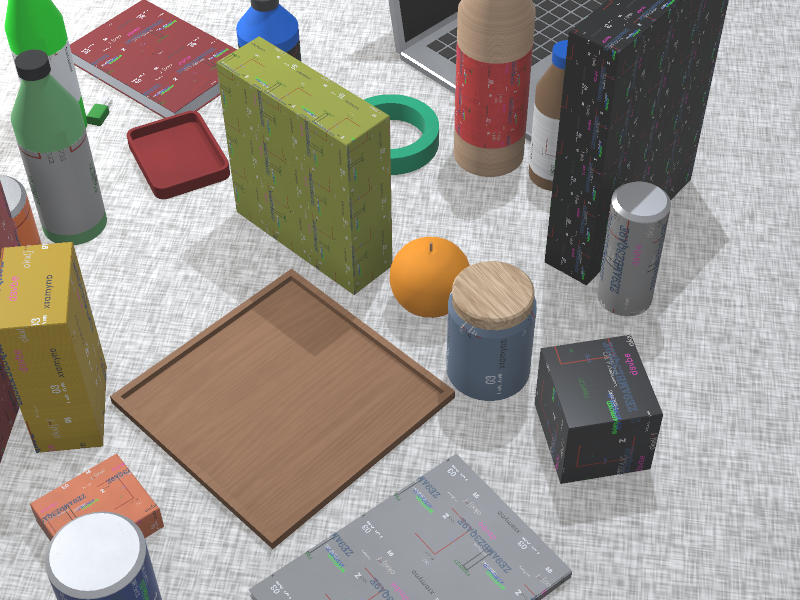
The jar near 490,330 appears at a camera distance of 1.1 metres.
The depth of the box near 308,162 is 1.2 metres.
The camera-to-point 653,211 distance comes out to 1.2 metres.
